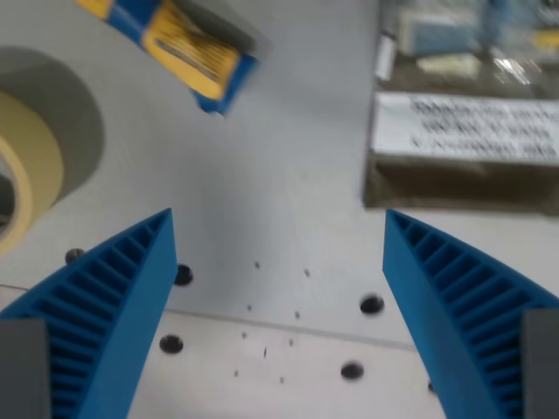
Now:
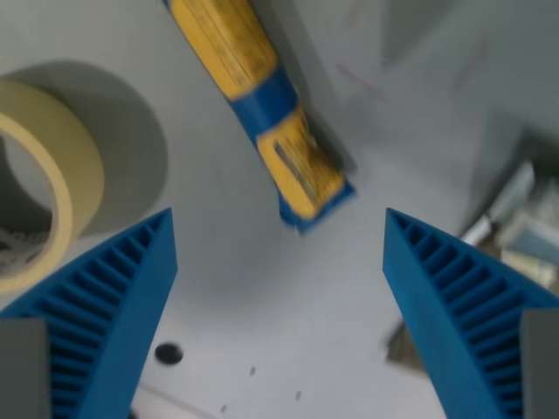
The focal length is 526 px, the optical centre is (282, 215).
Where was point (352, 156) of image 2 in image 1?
[245, 32]
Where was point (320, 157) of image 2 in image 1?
[206, 39]
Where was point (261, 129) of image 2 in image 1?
[139, 33]
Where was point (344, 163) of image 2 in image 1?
[241, 41]
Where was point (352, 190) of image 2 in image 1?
[254, 61]
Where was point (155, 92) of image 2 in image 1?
[59, 48]
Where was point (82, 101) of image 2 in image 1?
[10, 81]
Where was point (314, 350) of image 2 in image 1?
[300, 224]
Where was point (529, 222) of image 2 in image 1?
[415, 16]
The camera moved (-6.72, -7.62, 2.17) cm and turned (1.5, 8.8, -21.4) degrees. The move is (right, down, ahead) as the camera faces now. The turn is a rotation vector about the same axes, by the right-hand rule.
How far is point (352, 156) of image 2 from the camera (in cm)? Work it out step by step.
In image 1: (245, 32)
Lens distortion: small
Without the rotation = (245, 32) rotated by (-1.5, -8.8, 21.4) degrees = (233, 29)
Shift in y = 29 − 156 = -127 px
Pixels from centre = 29 − 215 = -186 px
Depth = (focal length × move down − pixels from centre × move ahead) ÷ shift = (526 × (-7.62) − (-186) × 2.17) ÷ (-127) = (-4008.12 − (-403.62)) ÷ (-127) = -3604.5 ÷ (-127) = 28.4 cm
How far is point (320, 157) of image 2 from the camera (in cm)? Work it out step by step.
In image 1: (206, 39)
Lens distortion: small
Without the rotation = (206, 39) rotated by (-1.5, -8.8, 21.4) degrees = (193, 19)
Shift in y = 19 − 157 = -138 px
Pixels from centre = 19 − 215 = -196 px
Depth = (focal length × move down − pixels from centre × move ahead) ÷ shift = (526 × (-7.62) − (-196) × 2.17) ÷ (-138) = (-4008.12 − (-425.32)) ÷ (-138) = -3582.8 ÷ (-138) = 26.0 cm
